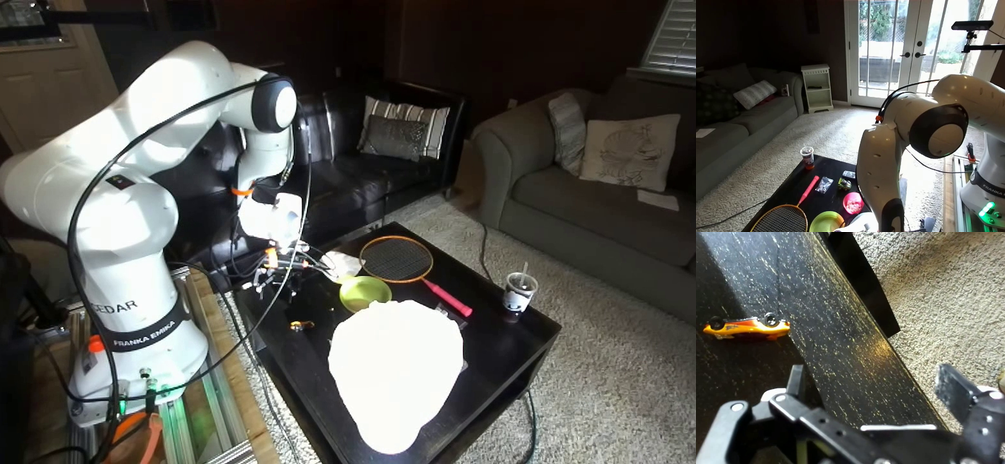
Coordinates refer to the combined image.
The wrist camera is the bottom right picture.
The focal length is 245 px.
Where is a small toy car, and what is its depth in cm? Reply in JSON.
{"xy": [747, 327], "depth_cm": 20.9}
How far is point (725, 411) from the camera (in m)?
0.105
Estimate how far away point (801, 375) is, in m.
0.142
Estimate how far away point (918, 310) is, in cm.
74.4
